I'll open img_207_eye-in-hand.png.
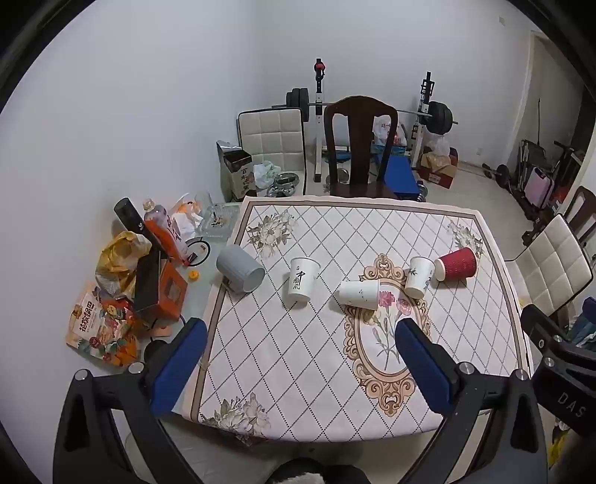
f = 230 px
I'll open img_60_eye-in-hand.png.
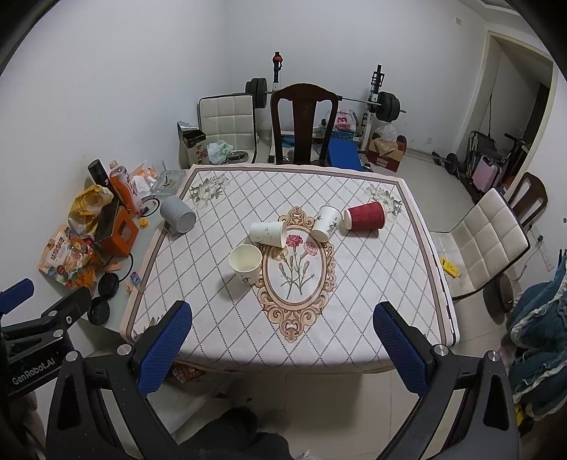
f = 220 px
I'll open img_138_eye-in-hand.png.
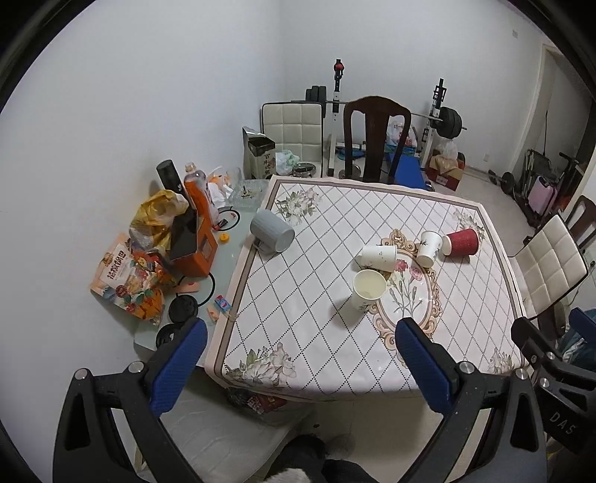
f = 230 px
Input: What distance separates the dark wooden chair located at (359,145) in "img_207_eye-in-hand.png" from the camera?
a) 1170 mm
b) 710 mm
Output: a)
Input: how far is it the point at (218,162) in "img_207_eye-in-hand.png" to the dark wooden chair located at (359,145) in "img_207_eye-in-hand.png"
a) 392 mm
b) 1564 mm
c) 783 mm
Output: c)
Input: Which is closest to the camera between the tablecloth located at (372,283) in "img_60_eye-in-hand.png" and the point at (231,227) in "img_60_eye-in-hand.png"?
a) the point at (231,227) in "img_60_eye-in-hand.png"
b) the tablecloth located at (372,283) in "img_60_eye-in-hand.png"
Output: b)
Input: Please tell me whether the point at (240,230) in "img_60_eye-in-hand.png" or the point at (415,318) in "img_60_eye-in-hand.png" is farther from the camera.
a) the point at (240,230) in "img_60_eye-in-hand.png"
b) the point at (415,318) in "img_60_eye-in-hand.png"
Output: a)
